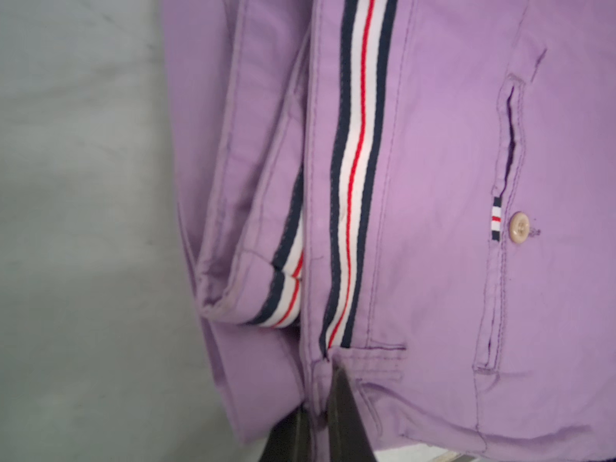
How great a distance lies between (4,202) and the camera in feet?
0.22

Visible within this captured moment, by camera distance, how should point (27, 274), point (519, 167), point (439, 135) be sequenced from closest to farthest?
point (27, 274)
point (439, 135)
point (519, 167)

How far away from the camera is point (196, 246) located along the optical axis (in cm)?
8.2

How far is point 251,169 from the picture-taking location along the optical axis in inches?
3.09

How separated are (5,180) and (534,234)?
227mm

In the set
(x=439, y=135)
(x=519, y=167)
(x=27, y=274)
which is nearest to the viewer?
(x=27, y=274)

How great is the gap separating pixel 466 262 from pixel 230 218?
113mm

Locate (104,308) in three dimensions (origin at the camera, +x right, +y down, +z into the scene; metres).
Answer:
(-0.062, 0.022, 0.078)

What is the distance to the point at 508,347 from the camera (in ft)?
0.47

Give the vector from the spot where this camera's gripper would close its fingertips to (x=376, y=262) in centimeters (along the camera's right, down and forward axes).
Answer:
(2.9, -3.8, 1.1)

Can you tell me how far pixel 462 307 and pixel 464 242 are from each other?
3.0 centimetres

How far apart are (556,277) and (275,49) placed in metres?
0.20

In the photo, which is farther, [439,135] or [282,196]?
[439,135]

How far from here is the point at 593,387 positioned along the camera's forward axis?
0.588ft

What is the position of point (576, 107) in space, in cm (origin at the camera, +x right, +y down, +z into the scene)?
(16.9, -7.3, 16.5)

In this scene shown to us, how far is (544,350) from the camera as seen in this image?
0.515 ft

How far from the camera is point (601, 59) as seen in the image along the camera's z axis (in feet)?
0.56

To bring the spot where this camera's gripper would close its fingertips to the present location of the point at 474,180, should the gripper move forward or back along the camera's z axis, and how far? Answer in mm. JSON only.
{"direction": "forward", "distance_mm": 29}

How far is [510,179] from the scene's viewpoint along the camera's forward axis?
0.452ft

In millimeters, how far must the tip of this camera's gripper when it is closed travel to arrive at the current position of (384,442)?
59

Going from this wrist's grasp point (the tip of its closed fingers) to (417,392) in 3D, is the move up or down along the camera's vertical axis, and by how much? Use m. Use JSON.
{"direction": "down", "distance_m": 0.021}

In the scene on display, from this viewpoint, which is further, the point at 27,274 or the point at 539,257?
the point at 539,257

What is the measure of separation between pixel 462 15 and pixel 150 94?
5.09 inches

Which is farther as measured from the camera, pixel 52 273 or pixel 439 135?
pixel 439 135

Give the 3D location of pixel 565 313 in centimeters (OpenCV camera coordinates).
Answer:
(16.2, 4.8, 16.5)

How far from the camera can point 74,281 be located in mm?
74

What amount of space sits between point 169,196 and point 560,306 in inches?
8.78
